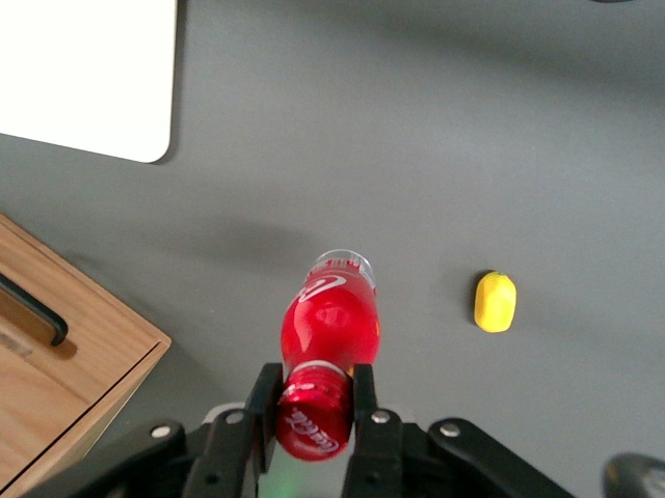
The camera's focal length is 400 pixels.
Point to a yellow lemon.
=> (495, 302)
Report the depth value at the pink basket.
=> I can't answer that: there isn't a pink basket in the photo.
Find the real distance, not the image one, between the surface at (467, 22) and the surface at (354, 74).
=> roughly 138 mm
